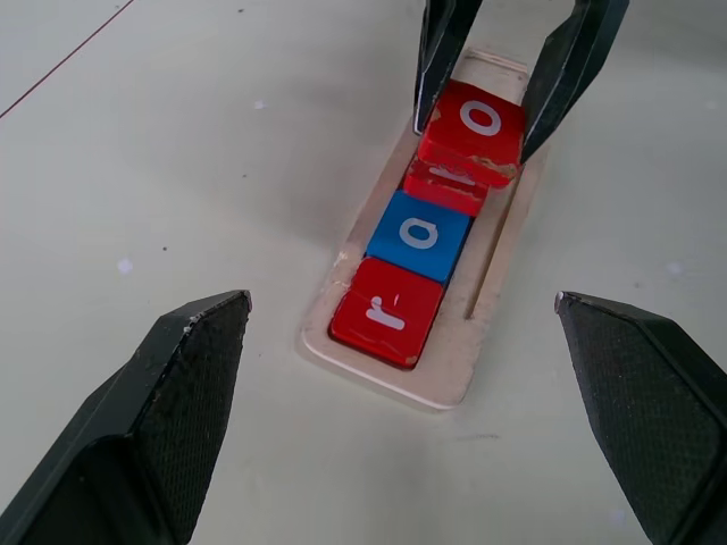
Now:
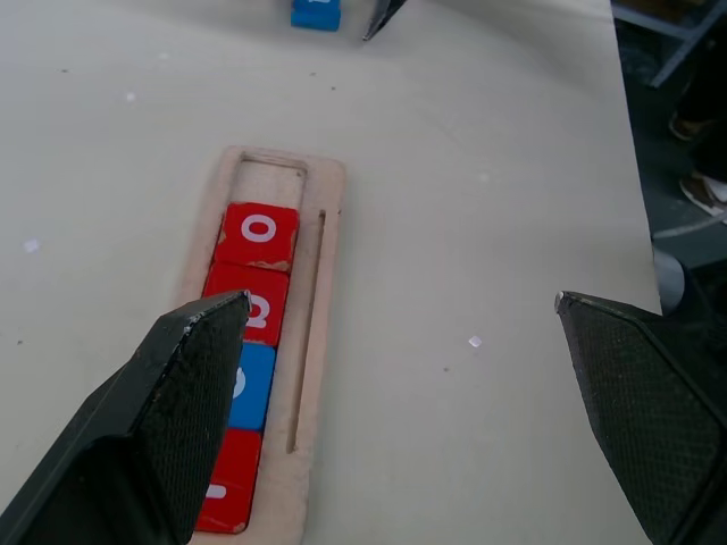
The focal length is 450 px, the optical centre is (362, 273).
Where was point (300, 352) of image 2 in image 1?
[493, 234]
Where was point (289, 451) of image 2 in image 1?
[465, 317]
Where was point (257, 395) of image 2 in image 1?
[447, 256]
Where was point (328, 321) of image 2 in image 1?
[525, 215]
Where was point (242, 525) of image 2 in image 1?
[414, 358]
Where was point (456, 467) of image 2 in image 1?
hidden
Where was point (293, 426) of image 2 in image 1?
[474, 296]
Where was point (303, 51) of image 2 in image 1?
out of view
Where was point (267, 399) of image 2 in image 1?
[456, 263]
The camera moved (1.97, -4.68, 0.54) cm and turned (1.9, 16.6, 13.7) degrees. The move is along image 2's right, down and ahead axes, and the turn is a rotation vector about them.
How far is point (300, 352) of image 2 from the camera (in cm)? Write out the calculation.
Match in image 1: (493, 234)
Lens distortion: small
Without the rotation = (493, 234) rotated by (-1.9, -16.6, -13.7) degrees = (350, 237)
Parallax in y = 237 - 352 = -115 px
Pixels from centre = 237 - 273 = -36 px
Depth = (focal length × move down - pixels from centre × move ahead) / parallax = (450 × (-4.68) - (-36) × 0.54) / (-115) = (-2106 - (-19.44)) / (-115) = -2086.56 / (-115) = 18.1 cm
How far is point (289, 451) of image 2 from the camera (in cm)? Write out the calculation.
Match in image 1: (465, 317)
Lens distortion: small
Without the rotation = (465, 317) rotated by (-1.9, -16.6, -13.7) degrees = (343, 321)
Parallax in y = 321 - 451 = -130 px
Pixels from centre = 321 - 273 = 48 px
Depth = (focal length × move down - pixels from centre × move ahead) / parallax = (450 × (-4.68) - 48 × 0.54) / (-130) = (-2106 - 25.92) / (-130) = -2131.92 / (-130) = 16.4 cm
